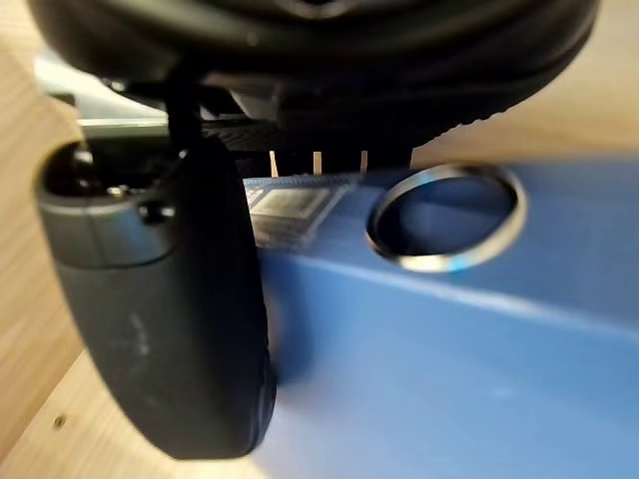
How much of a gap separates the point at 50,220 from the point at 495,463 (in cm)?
9.4

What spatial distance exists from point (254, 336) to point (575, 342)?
62 mm

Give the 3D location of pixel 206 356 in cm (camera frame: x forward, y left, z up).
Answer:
(6.4, 2.5, -2.5)

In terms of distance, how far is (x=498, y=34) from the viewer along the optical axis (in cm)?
4.1

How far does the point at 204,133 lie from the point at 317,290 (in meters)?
0.043

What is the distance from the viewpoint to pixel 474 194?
65 mm

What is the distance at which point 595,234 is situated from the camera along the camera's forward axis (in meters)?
0.061

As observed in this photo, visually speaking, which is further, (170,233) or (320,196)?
(320,196)

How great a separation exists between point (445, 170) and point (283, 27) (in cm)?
4.7

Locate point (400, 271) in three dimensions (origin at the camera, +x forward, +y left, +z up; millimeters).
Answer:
(59, -15, -6)

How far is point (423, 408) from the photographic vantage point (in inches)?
2.62

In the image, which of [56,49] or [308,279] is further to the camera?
[308,279]

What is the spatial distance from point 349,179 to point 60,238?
65 millimetres

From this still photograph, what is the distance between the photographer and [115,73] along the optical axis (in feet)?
0.149

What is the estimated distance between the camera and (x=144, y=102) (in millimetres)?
50

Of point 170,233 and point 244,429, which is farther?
point 244,429

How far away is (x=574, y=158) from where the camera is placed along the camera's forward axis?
0.211 ft

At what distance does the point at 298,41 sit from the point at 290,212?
0.157 feet

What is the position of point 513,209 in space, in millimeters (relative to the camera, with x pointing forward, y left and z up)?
(59, -37, 7)

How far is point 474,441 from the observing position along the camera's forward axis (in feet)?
0.200

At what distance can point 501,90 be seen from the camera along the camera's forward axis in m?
0.050
